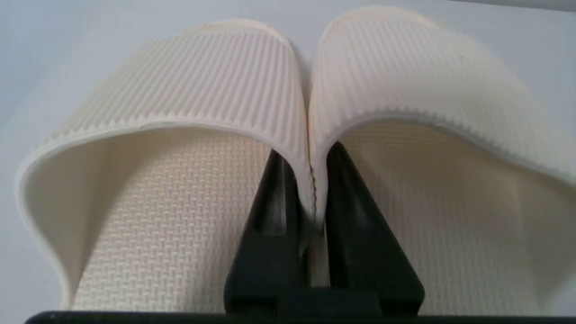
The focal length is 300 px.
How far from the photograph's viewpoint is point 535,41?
196 mm

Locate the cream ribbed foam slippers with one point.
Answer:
(207, 81)
